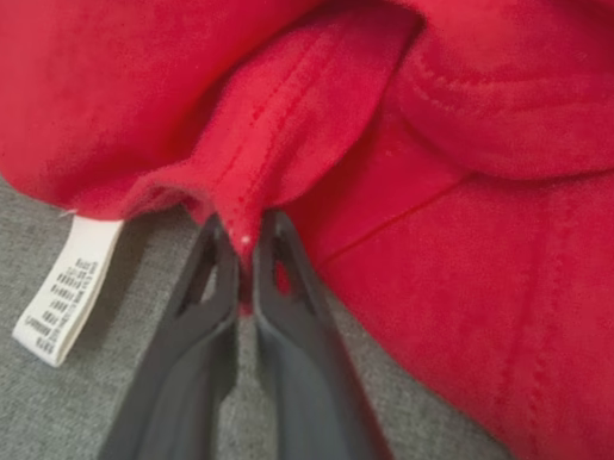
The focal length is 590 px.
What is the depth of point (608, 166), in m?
0.112
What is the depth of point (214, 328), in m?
0.078
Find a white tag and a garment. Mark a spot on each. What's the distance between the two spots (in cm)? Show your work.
White tag: pixel (47, 329), depth ≈ 13.1 cm
Garment: pixel (560, 10), depth ≈ 10.3 cm
Difference across the image ≈ 12.0 cm
Depth difference = 13.1 − 10.3 = 2.8 cm
Total distance = √(difference across the image² + depth difference²) = √(12.0² + 2.8²) = 12.3 cm
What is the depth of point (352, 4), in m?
0.127
